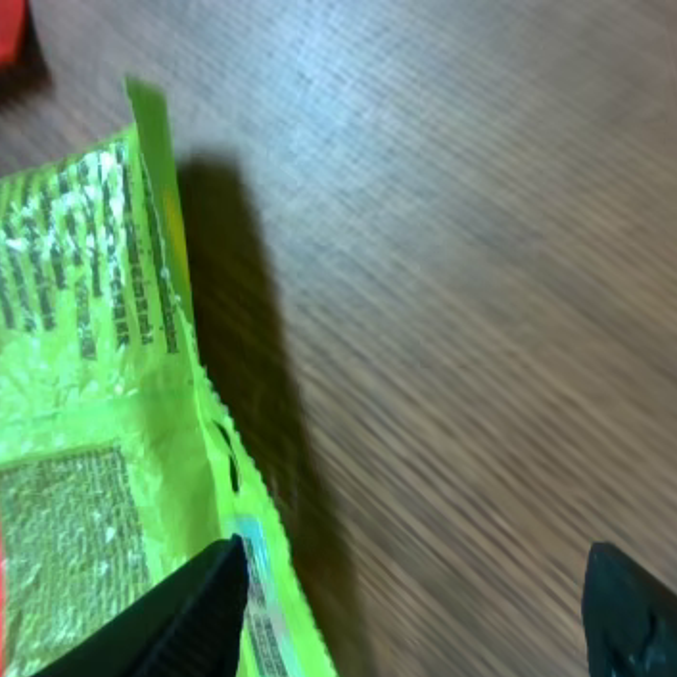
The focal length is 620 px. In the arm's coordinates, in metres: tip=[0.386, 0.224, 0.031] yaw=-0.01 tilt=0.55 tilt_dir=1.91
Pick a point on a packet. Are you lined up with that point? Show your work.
Packet: at (29, 466)
Spot straight below the gripper: (454, 517)
Gap right in the picture ≈ -0.098 m
Gap up in the picture ≈ 0.010 m
Picture right, in the arm's axes = (cos(yaw), sin(yaw)) = (cos(-0.01), sin(-0.01)) = (1.000, -0.010)
Picture up, in the arm's axes = (-sin(yaw), cos(yaw)) = (0.010, 1.000)
Move = gap right × picture right + gap up × picture up = -0.098 × (1.000, -0.010) + 0.010 × (0.010, 1.000) = (-0.098, 0.011) m
New position = tip + move = (0.386, 0.224) + (-0.098, 0.011) = (0.288, 0.235) m
Distance to move = √((-0.098)² + 0.011²) = 0.099 m
Lined up (within 0.02 m)? 0.099 ≥ 0.02, so no
